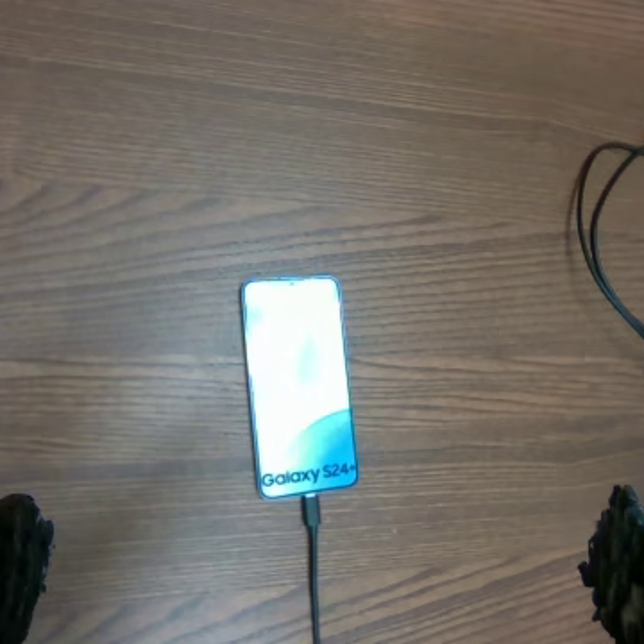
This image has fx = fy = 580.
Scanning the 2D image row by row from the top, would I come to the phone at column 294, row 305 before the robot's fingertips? Yes.
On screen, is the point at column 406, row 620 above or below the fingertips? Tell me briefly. In the image, the point at column 406, row 620 is below the fingertips.
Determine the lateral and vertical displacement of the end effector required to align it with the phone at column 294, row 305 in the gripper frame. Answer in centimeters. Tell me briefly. The gripper should go 2.6cm left and 10.7cm down.
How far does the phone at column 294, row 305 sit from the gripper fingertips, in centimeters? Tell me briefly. roughly 34.3cm
